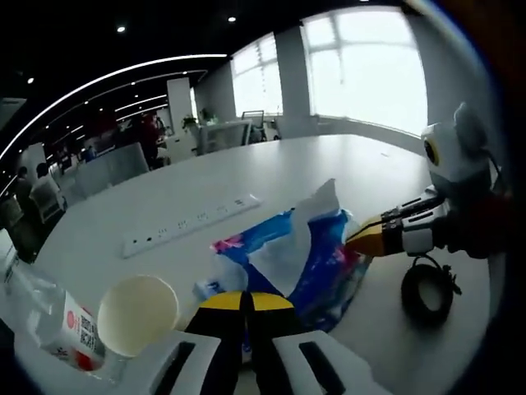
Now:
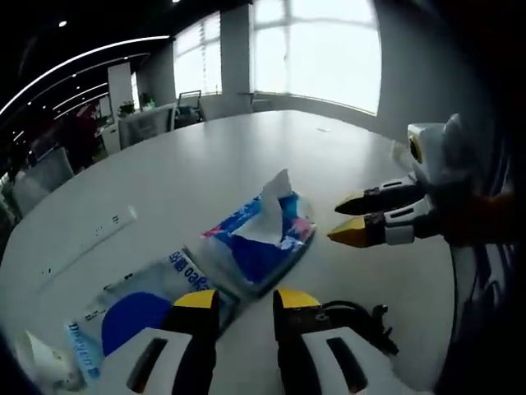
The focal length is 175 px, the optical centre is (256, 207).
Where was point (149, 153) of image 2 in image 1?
[243, 157]
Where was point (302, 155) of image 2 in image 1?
[380, 171]
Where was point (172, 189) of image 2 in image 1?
[286, 183]
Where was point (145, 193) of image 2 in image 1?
[259, 184]
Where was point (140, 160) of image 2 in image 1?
[235, 161]
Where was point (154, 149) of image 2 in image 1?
[246, 154]
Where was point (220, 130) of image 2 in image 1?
[305, 146]
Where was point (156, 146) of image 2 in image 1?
[246, 152]
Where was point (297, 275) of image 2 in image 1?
hidden
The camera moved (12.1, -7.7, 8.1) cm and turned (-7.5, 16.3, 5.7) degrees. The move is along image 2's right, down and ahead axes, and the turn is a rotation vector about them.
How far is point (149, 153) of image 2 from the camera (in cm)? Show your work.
In image 1: (243, 157)
Lens distortion: too large to triangulate
Depth ≈ 52.0 cm
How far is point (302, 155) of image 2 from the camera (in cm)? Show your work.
In image 1: (380, 171)
Lens distortion: too large to triangulate
Depth ≈ 43.0 cm
